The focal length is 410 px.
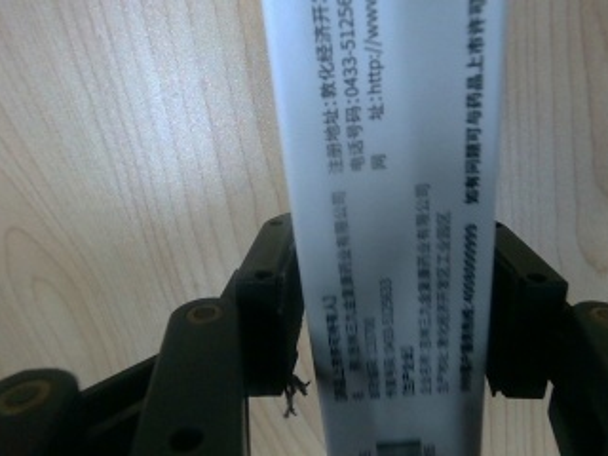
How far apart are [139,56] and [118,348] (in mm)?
119

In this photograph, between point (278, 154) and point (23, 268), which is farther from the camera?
point (23, 268)

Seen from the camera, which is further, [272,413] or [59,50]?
[272,413]

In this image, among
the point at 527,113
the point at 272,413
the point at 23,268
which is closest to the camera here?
the point at 527,113

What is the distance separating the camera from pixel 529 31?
4.96 inches

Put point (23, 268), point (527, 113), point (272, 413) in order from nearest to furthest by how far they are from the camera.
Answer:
point (527, 113) < point (23, 268) < point (272, 413)

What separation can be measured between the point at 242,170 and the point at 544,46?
0.109 metres

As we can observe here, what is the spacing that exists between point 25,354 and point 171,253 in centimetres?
8.4

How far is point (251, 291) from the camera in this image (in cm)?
7.7

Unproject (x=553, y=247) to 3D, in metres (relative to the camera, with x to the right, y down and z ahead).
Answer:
(0.099, 0.008, 0.154)

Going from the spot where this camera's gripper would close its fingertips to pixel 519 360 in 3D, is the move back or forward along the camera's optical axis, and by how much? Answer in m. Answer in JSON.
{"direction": "back", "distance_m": 0.036}

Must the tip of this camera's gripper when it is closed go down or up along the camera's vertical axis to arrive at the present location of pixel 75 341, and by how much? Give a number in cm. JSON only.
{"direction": "down", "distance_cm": 3.9}

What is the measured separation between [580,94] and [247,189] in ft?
0.393

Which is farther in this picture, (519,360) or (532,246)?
(532,246)

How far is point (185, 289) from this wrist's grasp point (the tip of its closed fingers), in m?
0.089

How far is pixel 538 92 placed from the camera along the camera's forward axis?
0.133m

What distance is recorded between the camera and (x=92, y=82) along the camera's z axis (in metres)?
0.140

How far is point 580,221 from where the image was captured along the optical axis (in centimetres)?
14.9

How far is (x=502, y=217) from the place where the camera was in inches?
5.92

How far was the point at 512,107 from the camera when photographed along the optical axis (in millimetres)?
135

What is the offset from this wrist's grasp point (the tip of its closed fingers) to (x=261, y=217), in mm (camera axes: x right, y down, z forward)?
(-34, -12, 45)

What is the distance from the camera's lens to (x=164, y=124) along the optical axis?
0.473ft

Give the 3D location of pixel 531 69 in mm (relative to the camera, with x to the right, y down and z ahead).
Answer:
(75, -53, 130)

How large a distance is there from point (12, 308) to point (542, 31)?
223 mm

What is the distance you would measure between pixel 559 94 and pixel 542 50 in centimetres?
1.6

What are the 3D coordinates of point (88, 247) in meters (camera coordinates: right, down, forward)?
(-0.082, 0.008, 0.164)

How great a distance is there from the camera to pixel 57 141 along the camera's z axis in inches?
5.86
